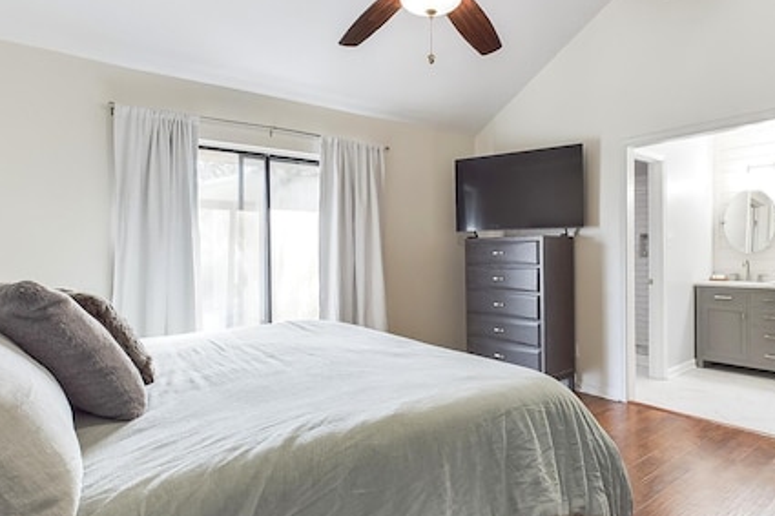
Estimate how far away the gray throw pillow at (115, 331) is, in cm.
155.5
